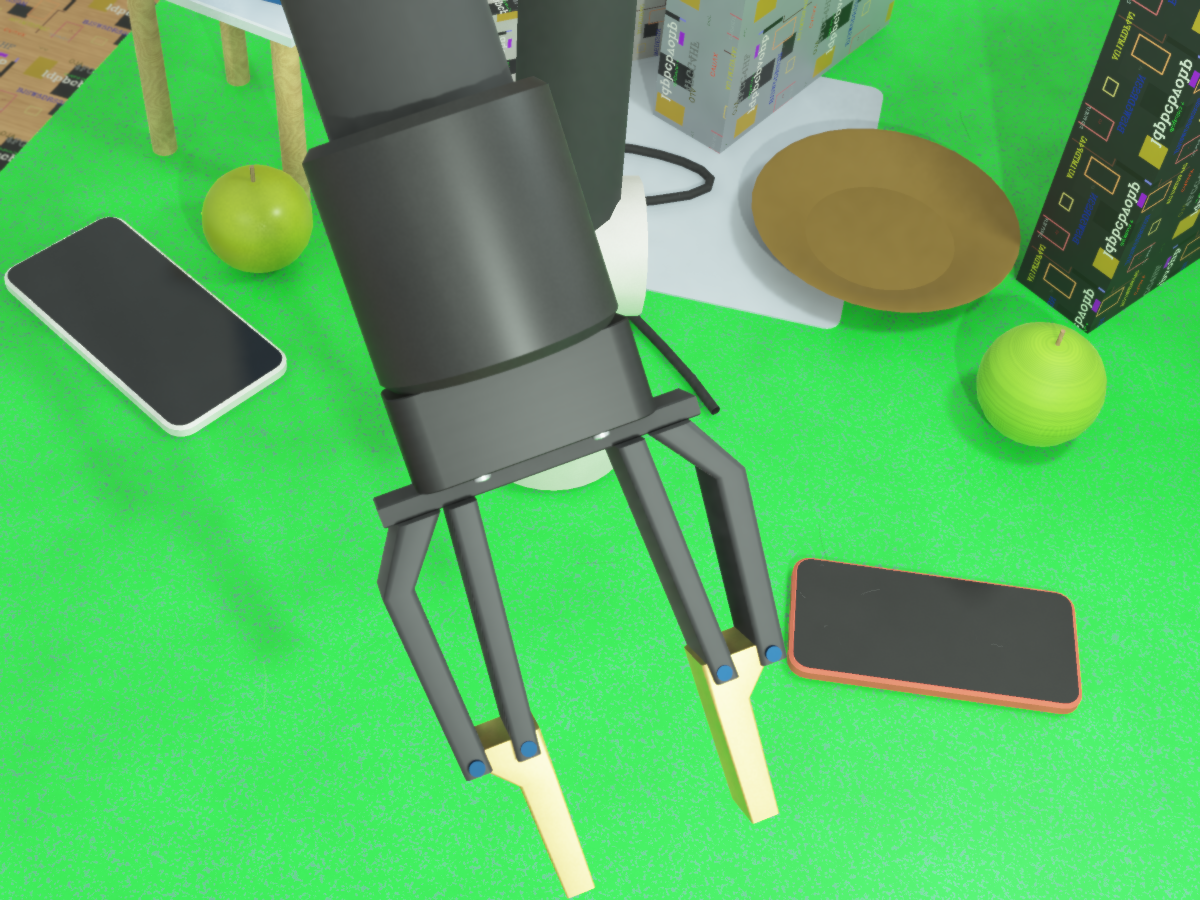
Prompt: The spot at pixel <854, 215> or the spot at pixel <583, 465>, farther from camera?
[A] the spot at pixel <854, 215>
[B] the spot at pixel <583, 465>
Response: A

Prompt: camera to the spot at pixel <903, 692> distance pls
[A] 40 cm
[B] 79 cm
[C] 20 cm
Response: B

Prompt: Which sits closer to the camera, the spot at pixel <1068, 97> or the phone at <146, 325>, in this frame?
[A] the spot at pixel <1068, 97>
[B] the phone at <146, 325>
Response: B

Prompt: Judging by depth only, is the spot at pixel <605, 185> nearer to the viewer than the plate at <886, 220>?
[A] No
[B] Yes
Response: B

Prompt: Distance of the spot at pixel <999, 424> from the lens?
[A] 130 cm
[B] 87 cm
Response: B

